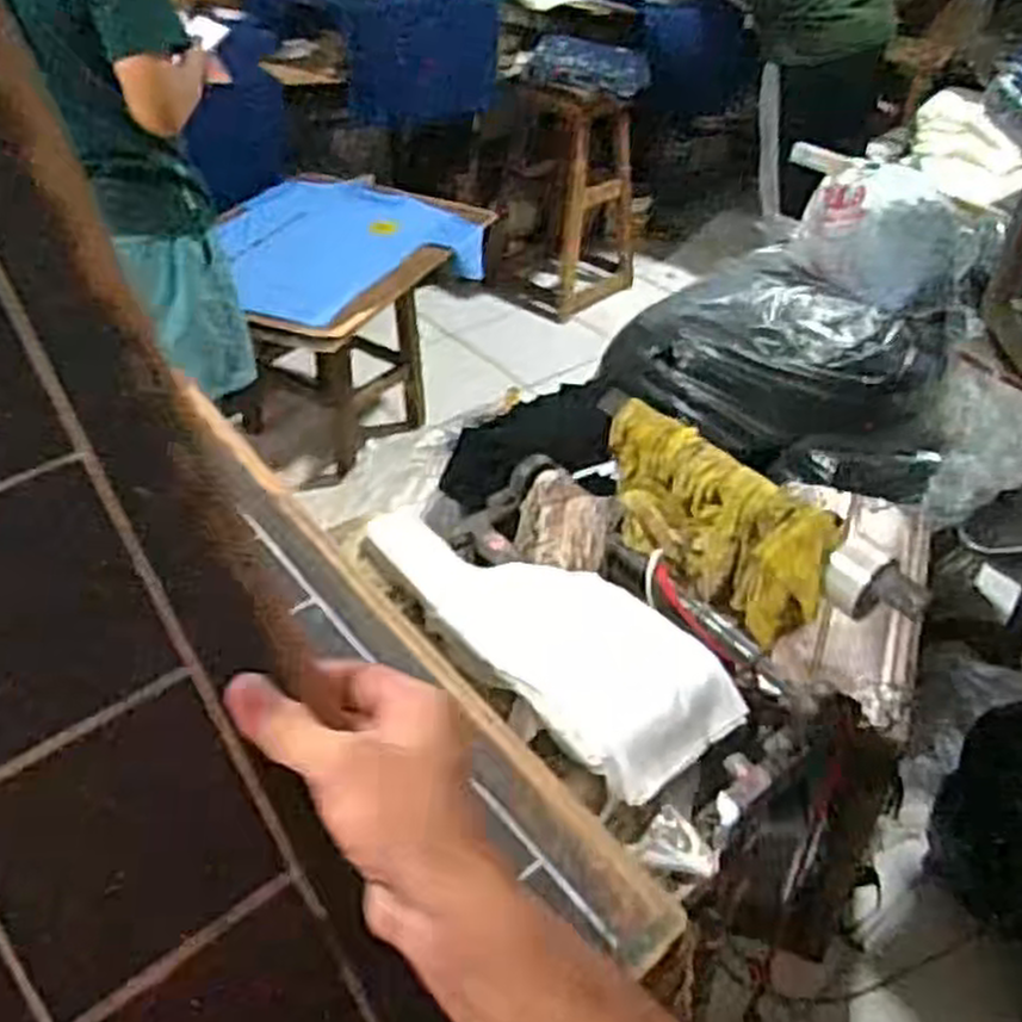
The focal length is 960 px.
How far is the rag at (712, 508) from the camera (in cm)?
117.1
